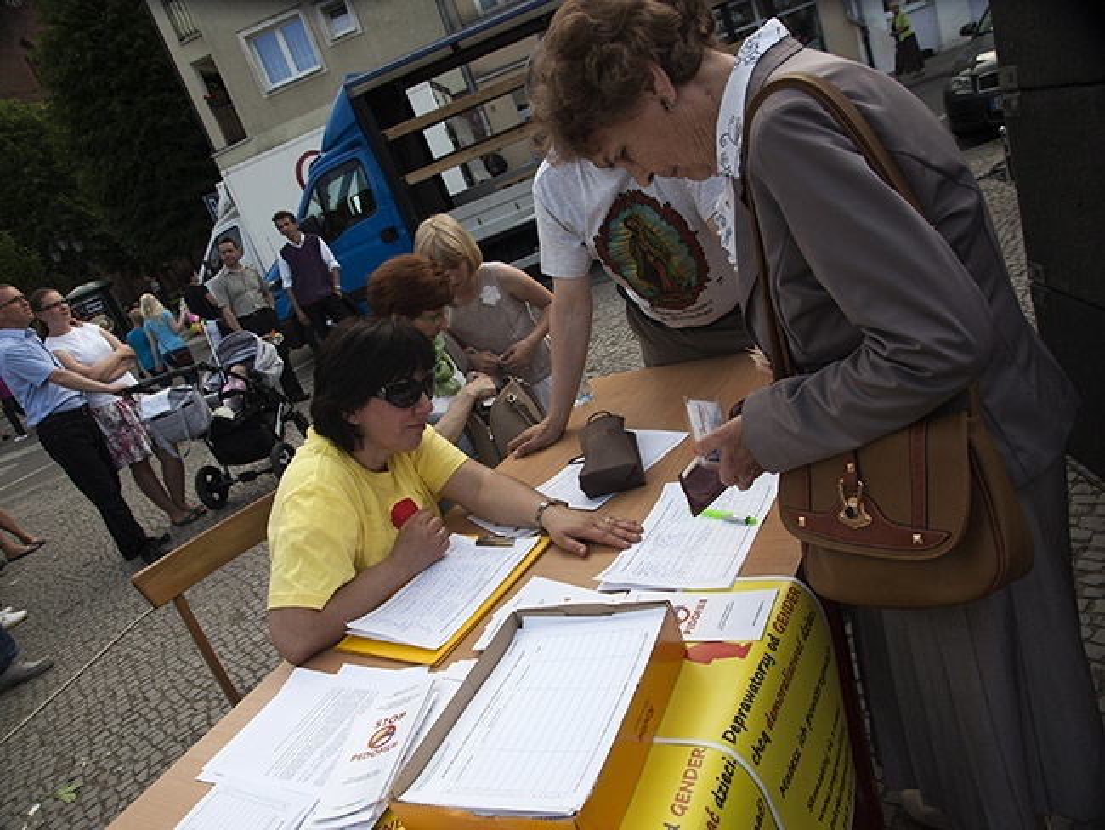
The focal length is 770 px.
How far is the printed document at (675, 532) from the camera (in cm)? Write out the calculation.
Edge pixels: (599, 589), (776, 477)
Physical size ~ 42.4 cm
Apparent size = sqrt((776 - 599)**2 + (589 - 477)**2) = 209 px
Depth = focal length * physical size / apparent size = 770 * 42.4 / 209 = 156.2 cm
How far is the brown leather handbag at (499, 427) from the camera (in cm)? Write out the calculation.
Edge pixels: (532, 391), (472, 454)
Physical size ~ 31.2 cm
Apparent size = sqrt((532 - 472)**2 + (454 - 391)**2) = 87 px
Depth = focal length * physical size / apparent size = 770 * 31.2 / 87 = 276.1 cm
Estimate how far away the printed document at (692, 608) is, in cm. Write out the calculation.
Edge pixels: (626, 599), (777, 587)
Physical size ~ 25.1 cm
Apparent size = sqrt((777 - 626)**2 + (599 - 587)**2) = 151 px
Depth = focal length * physical size / apparent size = 770 * 25.1 / 151 = 128.0 cm
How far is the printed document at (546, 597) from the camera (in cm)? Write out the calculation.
Edge pixels: (472, 651), (611, 594)
Physical size ~ 30.1 cm
Apparent size = sqrt((611 - 472)**2 + (651 - 594)**2) = 150 px
Depth = focal length * physical size / apparent size = 770 * 30.1 / 150 = 154.5 cm
